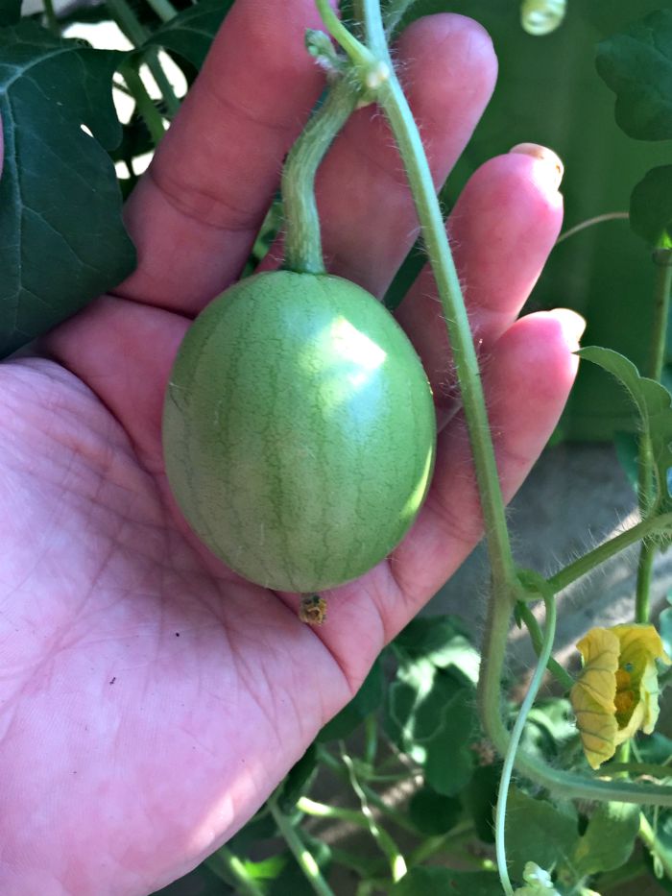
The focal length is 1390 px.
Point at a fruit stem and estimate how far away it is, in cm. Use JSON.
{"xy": [304, 179], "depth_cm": 20.7}
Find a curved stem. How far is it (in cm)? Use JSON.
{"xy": [517, 739], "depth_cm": 20.1}
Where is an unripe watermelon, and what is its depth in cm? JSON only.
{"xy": [299, 429], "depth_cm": 19.0}
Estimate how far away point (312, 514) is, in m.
0.192
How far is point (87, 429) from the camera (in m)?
0.234
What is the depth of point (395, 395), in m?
0.195
